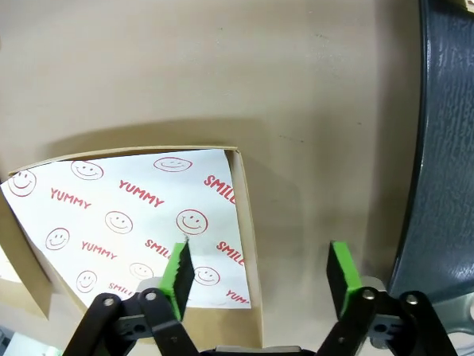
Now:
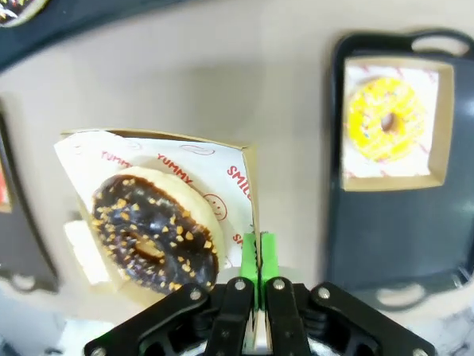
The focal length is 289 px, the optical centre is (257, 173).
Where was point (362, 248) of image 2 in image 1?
[464, 211]
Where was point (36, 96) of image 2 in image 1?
out of view
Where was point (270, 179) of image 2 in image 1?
[236, 5]
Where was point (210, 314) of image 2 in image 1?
on the gripper
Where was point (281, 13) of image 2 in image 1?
out of view
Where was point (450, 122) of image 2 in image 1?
out of view
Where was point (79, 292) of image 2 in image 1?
out of view
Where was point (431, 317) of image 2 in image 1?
out of view
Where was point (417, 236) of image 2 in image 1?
out of view
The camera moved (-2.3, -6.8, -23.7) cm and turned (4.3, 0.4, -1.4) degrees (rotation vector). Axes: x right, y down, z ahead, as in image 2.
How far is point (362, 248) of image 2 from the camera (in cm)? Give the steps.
Same point in image 1: (464, 211)
Lens distortion: too large to triangulate
Depth by eye ≈ 37.9 cm
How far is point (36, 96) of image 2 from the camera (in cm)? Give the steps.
Same point in image 1: out of view, so can't triangulate
Depth by eye ≈ 31.4 cm
